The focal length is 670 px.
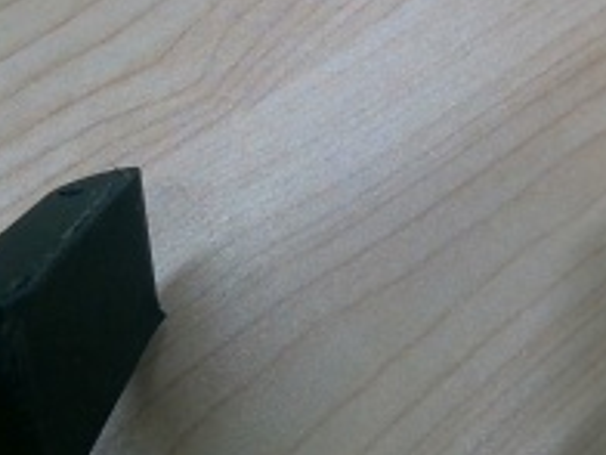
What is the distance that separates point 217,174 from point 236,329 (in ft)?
0.088

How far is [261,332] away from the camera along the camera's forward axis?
0.102 meters

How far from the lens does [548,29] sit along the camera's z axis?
0.121 metres

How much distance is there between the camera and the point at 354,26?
124 mm

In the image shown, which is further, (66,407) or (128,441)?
(128,441)

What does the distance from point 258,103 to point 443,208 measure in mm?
37

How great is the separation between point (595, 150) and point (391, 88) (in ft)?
0.120

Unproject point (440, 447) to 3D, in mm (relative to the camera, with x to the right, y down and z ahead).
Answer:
(20, 31, 93)

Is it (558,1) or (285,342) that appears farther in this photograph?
(558,1)

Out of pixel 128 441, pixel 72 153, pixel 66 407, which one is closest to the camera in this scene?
pixel 66 407

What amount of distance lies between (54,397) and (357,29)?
8.4 centimetres

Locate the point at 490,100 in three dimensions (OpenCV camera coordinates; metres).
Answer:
(0.033, -0.022, 0.116)

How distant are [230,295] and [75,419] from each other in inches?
1.43

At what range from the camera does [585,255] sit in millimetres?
103

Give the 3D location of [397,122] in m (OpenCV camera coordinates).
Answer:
(0.016, -0.018, 0.115)

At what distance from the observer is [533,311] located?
100 mm

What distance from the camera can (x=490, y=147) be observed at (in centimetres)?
11.2

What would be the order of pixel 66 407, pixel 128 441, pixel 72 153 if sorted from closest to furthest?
pixel 66 407, pixel 128 441, pixel 72 153

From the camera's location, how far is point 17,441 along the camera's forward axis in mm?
66

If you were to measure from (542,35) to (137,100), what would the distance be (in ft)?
0.243

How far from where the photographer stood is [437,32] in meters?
0.122

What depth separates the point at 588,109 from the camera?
113mm

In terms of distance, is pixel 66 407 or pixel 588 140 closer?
pixel 66 407
